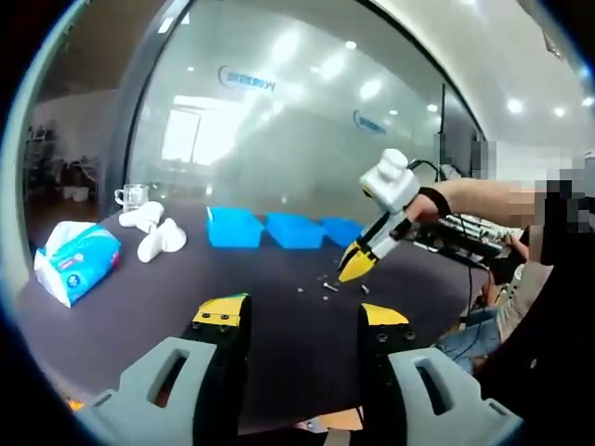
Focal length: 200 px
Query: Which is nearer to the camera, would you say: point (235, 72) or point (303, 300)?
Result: Point (303, 300).
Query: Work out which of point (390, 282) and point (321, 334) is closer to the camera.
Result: Point (321, 334).
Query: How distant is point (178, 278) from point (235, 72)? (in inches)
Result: ~29.2 in.
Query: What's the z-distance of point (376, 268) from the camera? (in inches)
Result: ~17.4 in.
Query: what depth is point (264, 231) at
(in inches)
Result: ~22.8 in.
